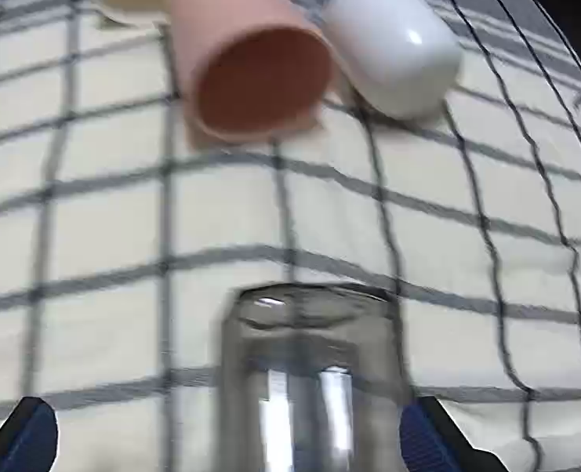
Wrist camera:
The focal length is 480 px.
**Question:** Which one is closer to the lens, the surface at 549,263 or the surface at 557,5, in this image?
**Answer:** In the depth comparison of the surface at 549,263 and the surface at 557,5, the closer one is the surface at 549,263.

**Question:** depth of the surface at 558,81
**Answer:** The distance from the camera to the surface at 558,81 is 13.4 inches.

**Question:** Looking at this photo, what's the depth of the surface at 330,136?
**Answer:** Looking through the camera, the surface at 330,136 is about 10.4 inches away.

